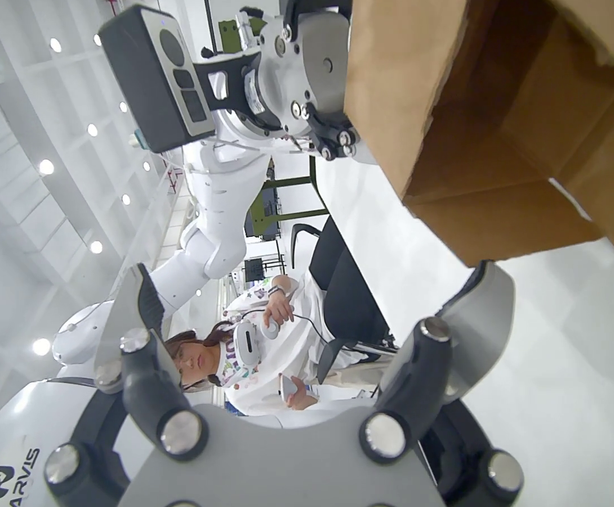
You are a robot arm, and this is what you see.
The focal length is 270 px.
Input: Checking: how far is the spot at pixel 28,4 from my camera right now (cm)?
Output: 343.8cm
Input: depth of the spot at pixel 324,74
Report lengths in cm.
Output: 16.2cm
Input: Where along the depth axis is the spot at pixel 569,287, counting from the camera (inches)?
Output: 5.0in
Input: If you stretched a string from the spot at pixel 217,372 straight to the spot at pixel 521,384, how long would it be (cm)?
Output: 98.5cm
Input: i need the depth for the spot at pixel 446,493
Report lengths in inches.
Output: 2.6in
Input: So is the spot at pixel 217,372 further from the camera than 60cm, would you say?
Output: Yes
